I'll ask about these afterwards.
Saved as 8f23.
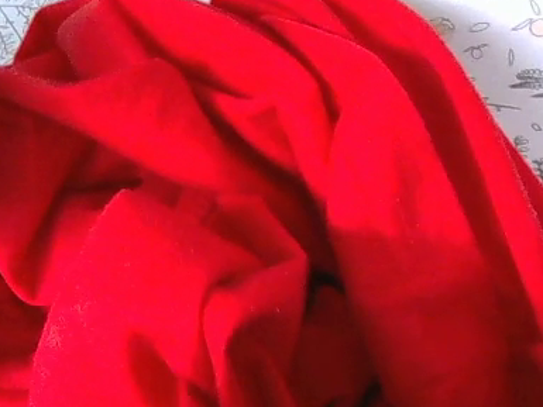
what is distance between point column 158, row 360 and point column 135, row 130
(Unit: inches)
2.5
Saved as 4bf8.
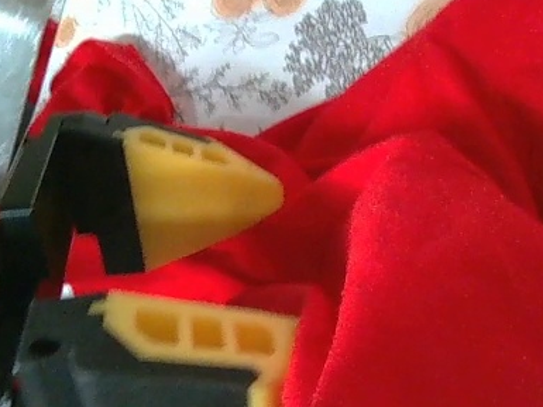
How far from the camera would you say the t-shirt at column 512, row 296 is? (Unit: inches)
5.1
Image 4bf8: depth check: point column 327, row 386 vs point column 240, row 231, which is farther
point column 240, row 231
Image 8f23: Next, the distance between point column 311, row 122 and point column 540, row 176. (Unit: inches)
4.5
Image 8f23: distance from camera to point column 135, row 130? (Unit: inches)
5.7
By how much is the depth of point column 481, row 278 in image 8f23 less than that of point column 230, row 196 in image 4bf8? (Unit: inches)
3.4
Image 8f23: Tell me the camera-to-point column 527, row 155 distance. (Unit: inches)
8.4
